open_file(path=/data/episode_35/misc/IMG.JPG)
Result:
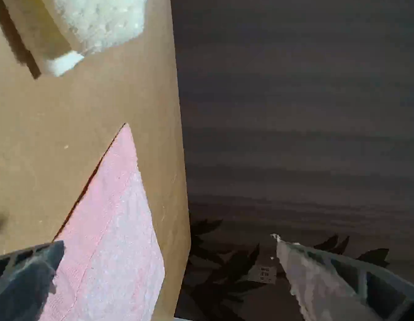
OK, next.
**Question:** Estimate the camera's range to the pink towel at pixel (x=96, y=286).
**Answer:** approximately 0.276 m

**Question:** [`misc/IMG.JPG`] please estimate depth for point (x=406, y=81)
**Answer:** approximately 1.005 m

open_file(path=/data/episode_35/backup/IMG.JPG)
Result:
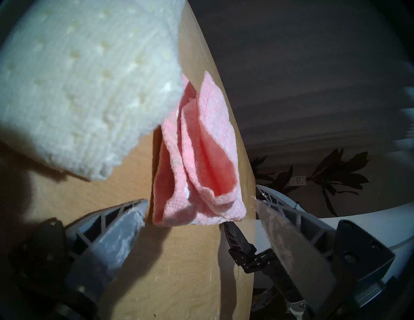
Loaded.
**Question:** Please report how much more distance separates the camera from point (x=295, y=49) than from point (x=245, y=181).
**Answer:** approximately 0.176 m

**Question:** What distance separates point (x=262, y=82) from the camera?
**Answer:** approximately 0.875 m

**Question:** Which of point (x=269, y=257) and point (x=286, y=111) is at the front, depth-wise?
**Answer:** point (x=269, y=257)

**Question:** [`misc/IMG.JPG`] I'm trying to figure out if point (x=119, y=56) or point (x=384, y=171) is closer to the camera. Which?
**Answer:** point (x=119, y=56)

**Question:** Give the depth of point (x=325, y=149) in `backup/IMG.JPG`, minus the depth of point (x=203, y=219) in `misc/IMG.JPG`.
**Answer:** -0.356 m

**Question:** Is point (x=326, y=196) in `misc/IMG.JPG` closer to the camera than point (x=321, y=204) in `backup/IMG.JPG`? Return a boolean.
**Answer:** false

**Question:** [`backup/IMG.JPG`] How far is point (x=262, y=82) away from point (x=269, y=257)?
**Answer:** approximately 0.920 m

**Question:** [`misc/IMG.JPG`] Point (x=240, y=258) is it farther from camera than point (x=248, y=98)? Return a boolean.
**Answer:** true

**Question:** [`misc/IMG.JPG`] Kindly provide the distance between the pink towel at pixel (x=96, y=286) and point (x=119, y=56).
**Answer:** approximately 0.233 m

